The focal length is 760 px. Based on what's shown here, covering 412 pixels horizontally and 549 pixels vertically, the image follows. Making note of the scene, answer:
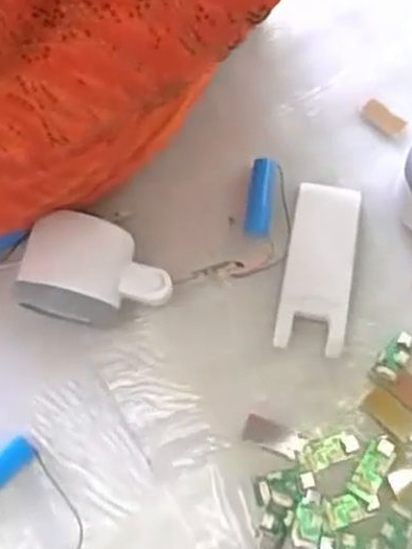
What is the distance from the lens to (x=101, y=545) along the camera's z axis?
1.345 feet

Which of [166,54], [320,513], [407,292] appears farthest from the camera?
[407,292]

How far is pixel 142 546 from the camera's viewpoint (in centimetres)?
41.0

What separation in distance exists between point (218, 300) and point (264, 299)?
0.03 metres

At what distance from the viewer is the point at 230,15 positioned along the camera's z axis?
9.43 inches

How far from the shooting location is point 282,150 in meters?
0.48

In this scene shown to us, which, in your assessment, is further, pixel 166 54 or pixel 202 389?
pixel 202 389

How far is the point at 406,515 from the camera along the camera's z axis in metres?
0.40

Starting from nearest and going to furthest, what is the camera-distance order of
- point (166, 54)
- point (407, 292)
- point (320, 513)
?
1. point (166, 54)
2. point (320, 513)
3. point (407, 292)

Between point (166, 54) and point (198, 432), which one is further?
point (198, 432)

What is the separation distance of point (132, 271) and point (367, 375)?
142 millimetres

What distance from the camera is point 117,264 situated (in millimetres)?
416

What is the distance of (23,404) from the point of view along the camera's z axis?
43.6cm

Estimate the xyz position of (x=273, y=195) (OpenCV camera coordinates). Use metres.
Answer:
(0.041, -0.050, 0.465)

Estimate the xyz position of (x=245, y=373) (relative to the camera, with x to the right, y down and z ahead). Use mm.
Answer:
(22, 54, 432)

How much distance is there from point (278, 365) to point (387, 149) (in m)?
0.15

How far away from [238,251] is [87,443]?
139 mm

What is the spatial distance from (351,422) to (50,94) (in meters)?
0.25

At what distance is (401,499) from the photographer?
40.7 cm

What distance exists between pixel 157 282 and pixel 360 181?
148 mm

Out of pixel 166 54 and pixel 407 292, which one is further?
pixel 407 292

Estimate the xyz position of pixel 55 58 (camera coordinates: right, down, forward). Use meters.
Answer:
(-0.052, -0.075, 0.254)

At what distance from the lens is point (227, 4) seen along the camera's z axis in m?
0.24
